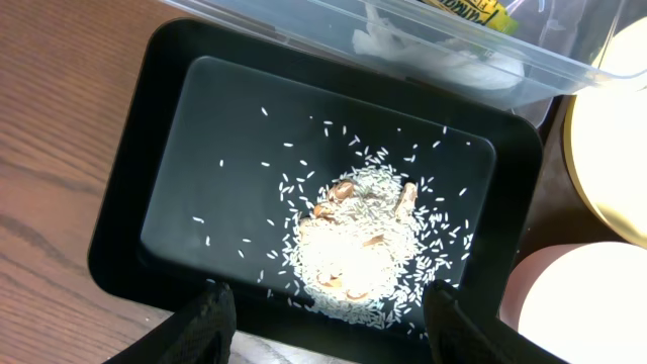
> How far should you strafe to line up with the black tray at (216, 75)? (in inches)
Relative to the jaws, the side-to-side position of the black tray at (216, 75) is 3.2 inches left.
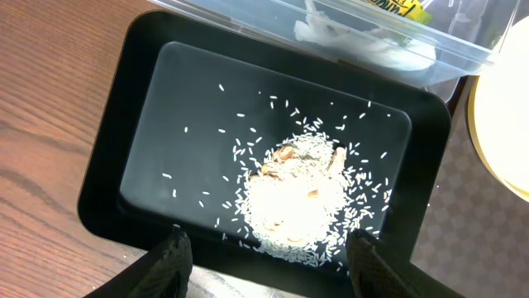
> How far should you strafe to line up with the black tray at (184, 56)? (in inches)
Relative to the jaws, the side-to-side position of the black tray at (184, 56) is 3.0 inches left.
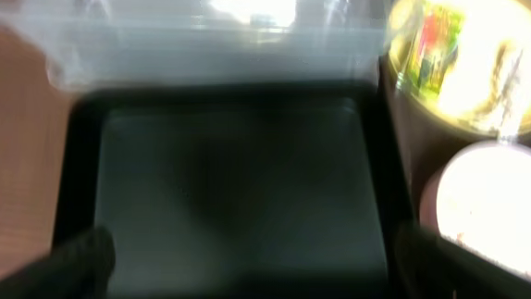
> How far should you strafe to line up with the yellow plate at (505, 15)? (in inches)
Relative to the jaws, the side-to-side position of the yellow plate at (505, 15) is 11.1 inches right.
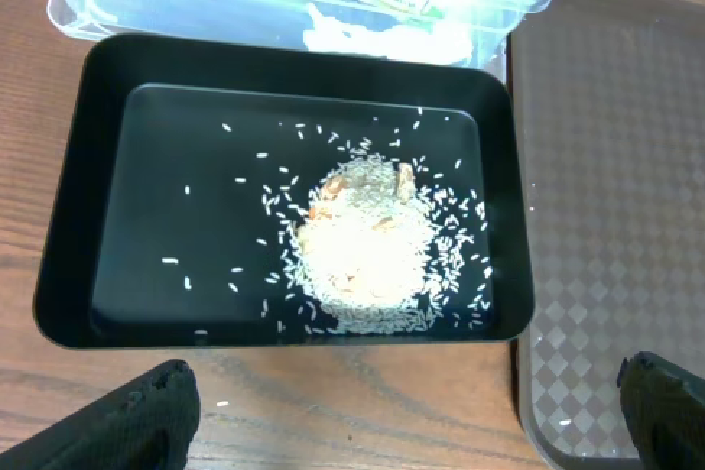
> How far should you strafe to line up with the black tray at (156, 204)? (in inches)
Relative to the jaws, the side-to-side position of the black tray at (156, 204) is 6.1 inches left.
